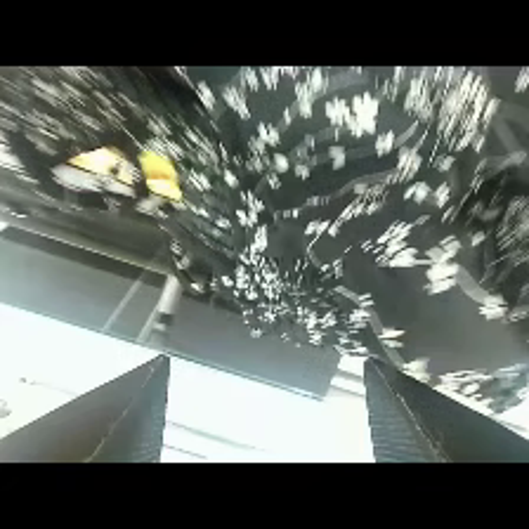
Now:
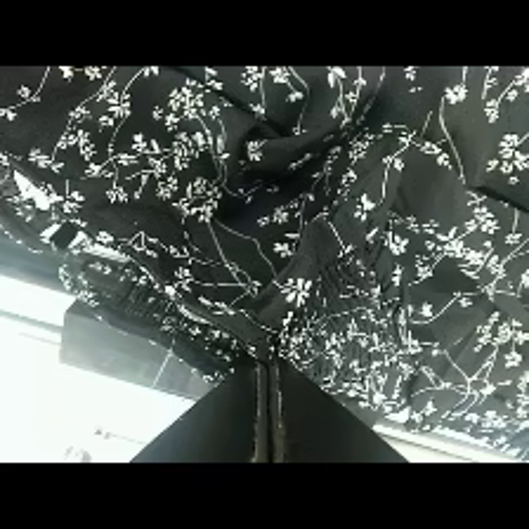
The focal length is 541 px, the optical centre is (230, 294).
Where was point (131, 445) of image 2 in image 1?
[61, 395]
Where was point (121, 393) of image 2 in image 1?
[51, 332]
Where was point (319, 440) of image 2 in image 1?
on the gripper
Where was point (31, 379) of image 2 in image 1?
out of view
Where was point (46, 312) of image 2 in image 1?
out of view
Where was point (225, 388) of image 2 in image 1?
on the gripper
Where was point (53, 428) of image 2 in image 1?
out of view
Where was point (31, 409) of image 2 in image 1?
out of view
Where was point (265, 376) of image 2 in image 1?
on the gripper
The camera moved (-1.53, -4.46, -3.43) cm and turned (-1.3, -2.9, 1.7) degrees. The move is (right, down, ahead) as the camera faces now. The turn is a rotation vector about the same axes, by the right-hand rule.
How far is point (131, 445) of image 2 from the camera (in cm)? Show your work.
In image 1: (61, 395)
Lens distortion: small
With the camera's turn undone = (61, 395) rotated by (1.3, 2.9, -1.7) degrees = (94, 385)
Shift in y = 385 - 445 = -60 px
Pixels from centre = 385 - 294 = 91 px
Depth = (focal length * move down - pixels from centre * move ahead) / shift = (541 * (-4.46) - 91 * (-3.43)) / (-60) = (-2412.86 - (-312.13)) / (-60) = -2100.73 / (-60) = 35.0 cm
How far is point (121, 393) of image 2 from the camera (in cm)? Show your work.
In image 1: (51, 332)
Lens distortion: small
With the camera's turn undone = (51, 332) rotated by (1.3, 2.9, -1.7) degrees = (82, 324)
Shift in y = 324 - 393 = -69 px
Pixels from centre = 324 - 294 = 30 px
Depth = (focal length * move down - pixels from centre * move ahead) / shift = (541 * (-4.46) - 30 * (-3.43)) / (-69) = (-2412.86 - (-102.9)) / (-69) = -2309.96 / (-69) = 33.5 cm
